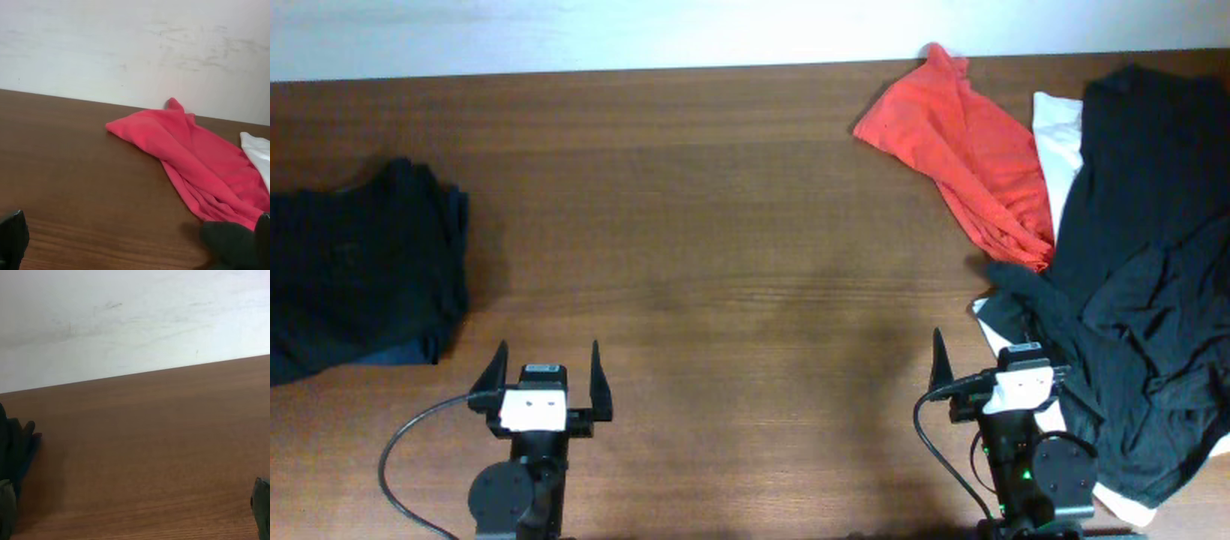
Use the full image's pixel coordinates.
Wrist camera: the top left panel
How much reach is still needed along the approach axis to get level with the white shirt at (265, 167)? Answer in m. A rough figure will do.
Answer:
roughly 0.28 m
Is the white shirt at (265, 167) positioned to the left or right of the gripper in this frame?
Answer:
right
